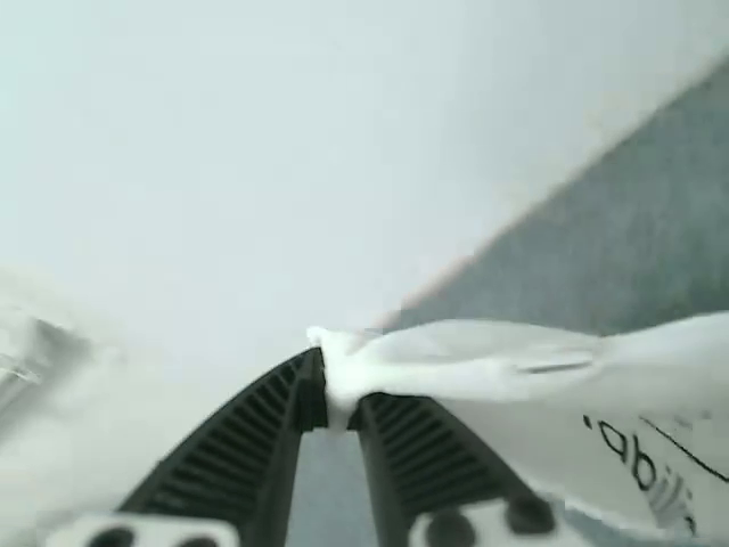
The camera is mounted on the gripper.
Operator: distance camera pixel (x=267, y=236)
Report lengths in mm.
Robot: 465 millimetres
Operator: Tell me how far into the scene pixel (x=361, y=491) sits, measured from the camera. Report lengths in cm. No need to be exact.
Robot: 47 centimetres
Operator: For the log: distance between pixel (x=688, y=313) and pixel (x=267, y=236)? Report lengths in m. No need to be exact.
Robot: 0.34 metres
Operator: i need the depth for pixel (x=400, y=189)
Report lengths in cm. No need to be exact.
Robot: 47 centimetres
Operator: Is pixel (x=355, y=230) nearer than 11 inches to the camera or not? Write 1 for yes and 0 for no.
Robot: 0
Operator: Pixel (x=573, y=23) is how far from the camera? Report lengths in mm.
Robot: 417 millimetres
